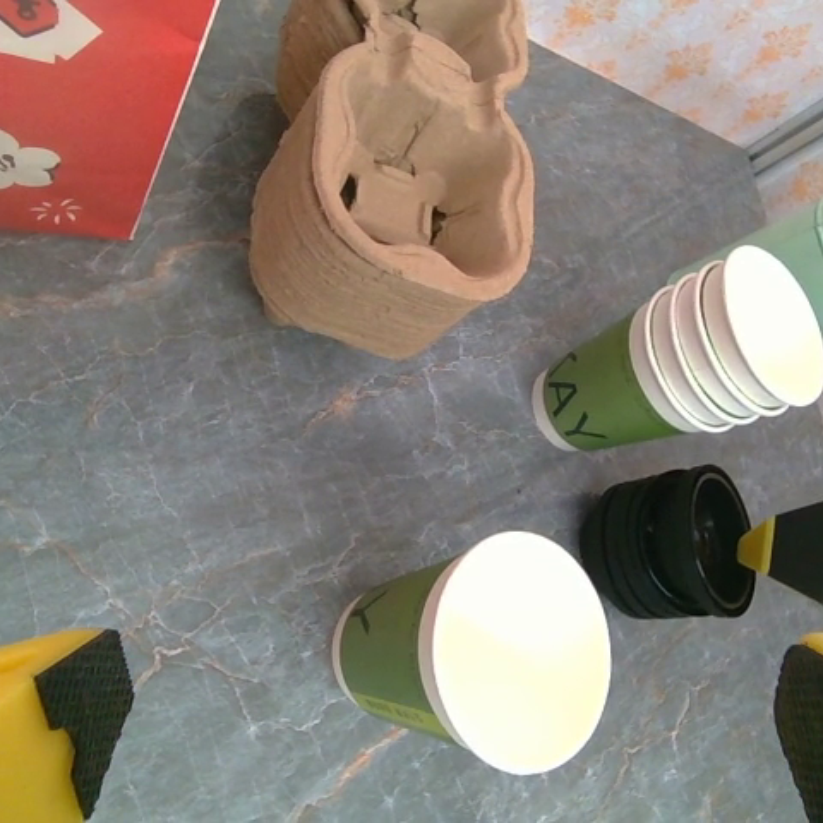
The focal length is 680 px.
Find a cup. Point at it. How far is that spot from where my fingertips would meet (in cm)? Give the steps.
Where the fingertips would meet: pixel (452, 662), depth ≈ 9.4 cm
Cup: pixel (480, 650), depth ≈ 24.9 cm
Ahead = object depth - fingertip depth = 24.9 - 9.4 = 15.5 cm
Right of the fingertips ≈ 1.2 cm
Down from the fingertips ≈ 5.3 cm
Distance = √(ahead² + right² + down²) = √(15.5² + 1.2² + 5.3²) = 16.4 cm
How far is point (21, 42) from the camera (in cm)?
20.3
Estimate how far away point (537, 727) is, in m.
0.251
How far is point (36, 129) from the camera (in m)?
0.235
